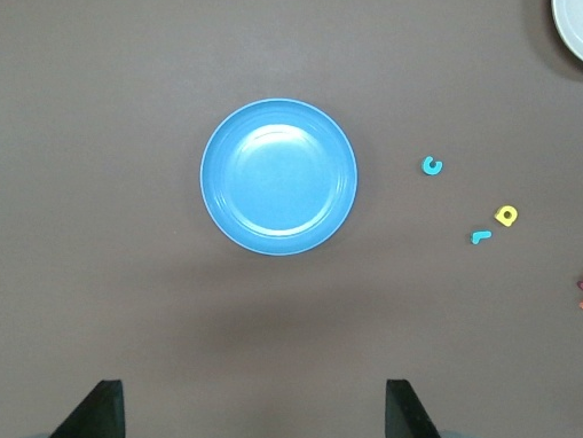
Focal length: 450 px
- Tell me how far into the scene pixel column 127, row 385 sits, measured from the camera. (in centimetres) Digits only.
= 62.3
- i need the depth for pixel column 176, row 405
(in centimetres) Digits only.
= 63.0
- What's the depth of pixel column 31, row 391 in this frame in centimetres? Digits only.
= 61.9
- Please estimate how far pixel column 163, row 213 lies from pixel column 409, row 197. (in centimetres) Digits only.
= 32.8
- Let me check the distance from pixel column 84, row 172 to pixel column 31, row 391. (in centimetres) Digits only.
= 32.5
